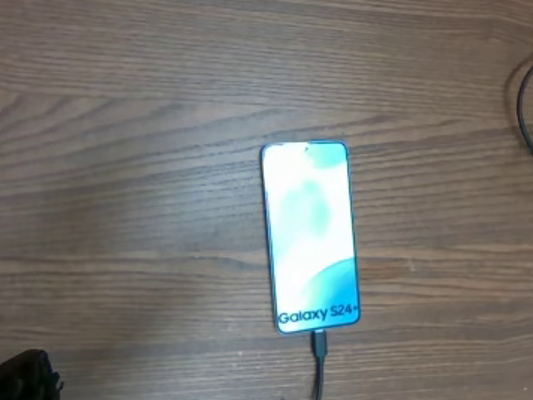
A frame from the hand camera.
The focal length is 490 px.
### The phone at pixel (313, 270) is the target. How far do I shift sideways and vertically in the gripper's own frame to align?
2.0 cm to the right; 15.7 cm down

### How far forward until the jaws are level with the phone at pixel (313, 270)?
about 27.4 cm

